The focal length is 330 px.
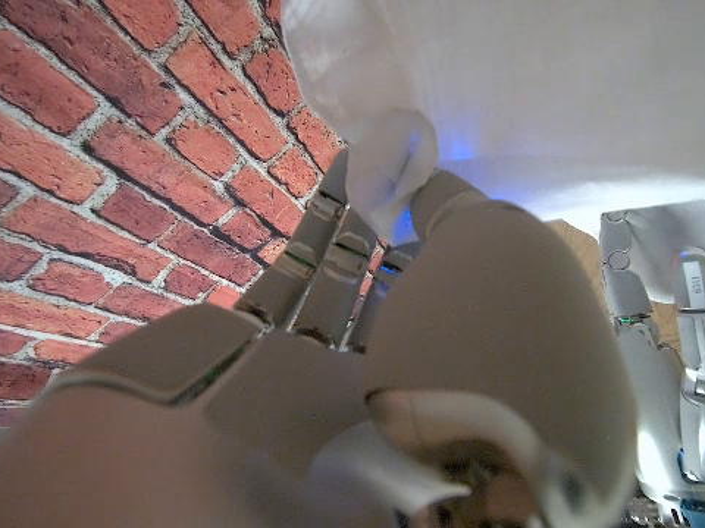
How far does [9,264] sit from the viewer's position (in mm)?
485

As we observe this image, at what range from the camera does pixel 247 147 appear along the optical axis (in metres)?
0.548

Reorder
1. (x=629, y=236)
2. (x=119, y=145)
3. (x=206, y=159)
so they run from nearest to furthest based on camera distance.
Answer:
(x=629, y=236) → (x=119, y=145) → (x=206, y=159)

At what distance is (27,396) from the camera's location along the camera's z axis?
60.8cm

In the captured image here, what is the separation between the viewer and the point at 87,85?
413 millimetres

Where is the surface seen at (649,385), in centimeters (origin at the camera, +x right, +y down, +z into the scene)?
(19.0, 7.1, 18.5)

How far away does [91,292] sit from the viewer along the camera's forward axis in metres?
0.563

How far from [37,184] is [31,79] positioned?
11.3 centimetres

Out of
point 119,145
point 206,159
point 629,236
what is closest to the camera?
point 629,236

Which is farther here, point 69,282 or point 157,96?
point 69,282

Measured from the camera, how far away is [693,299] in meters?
0.153

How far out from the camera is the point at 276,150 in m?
0.577

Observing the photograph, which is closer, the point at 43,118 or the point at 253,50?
the point at 43,118

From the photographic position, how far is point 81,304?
1.863 feet

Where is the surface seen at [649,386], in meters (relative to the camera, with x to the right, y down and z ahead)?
(0.189, 0.072, 0.185)

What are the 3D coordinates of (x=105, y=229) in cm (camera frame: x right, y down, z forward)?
(-34.7, -4.4, 51.5)

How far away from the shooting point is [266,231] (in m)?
0.666

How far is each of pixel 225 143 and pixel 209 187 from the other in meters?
0.071

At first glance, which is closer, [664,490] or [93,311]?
[664,490]

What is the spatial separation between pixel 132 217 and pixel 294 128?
0.890 ft

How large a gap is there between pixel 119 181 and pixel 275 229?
25.0cm

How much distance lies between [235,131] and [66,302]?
35.4 cm

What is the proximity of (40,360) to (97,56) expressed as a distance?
1.538ft
